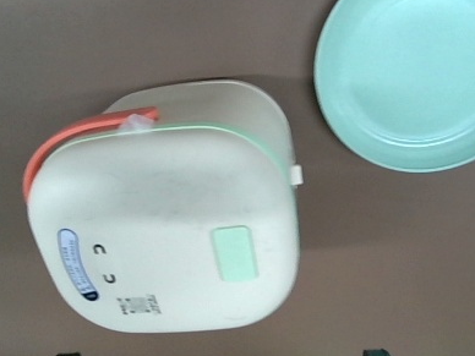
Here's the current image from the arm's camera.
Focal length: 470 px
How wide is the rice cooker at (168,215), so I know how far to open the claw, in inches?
7.3 in
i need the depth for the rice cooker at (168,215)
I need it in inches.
12.2 in
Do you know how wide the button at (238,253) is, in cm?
2.6 cm
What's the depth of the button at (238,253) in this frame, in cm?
31.8 cm
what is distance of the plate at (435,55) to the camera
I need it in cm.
41.7 cm
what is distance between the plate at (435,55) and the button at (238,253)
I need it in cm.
25.5 cm
